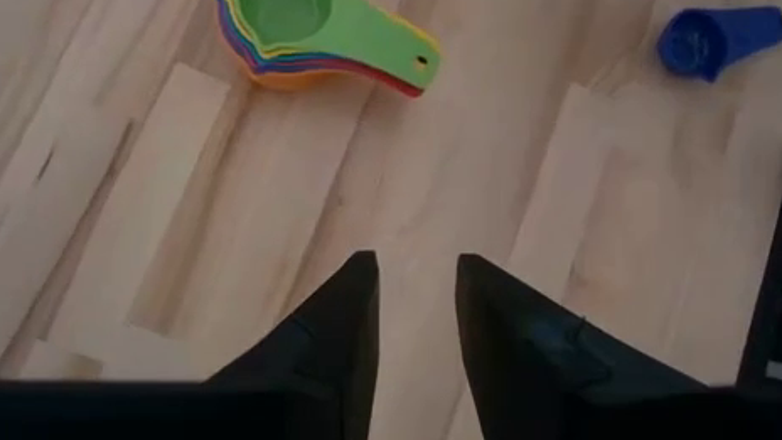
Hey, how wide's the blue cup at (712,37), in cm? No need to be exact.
5 centimetres
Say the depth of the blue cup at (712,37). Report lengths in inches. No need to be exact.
17 inches
